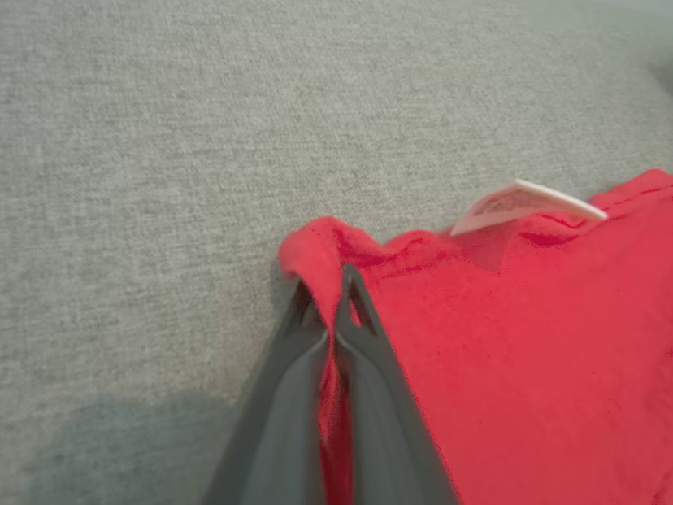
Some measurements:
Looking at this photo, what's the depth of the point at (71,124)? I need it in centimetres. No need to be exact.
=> 10 centimetres
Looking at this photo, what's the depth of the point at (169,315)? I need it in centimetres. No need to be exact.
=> 9 centimetres
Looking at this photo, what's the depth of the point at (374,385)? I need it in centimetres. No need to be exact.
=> 7 centimetres
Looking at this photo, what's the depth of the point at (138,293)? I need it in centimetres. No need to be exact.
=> 9 centimetres
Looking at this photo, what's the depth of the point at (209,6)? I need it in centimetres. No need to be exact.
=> 14 centimetres
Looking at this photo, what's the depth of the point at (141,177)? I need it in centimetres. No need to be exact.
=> 10 centimetres
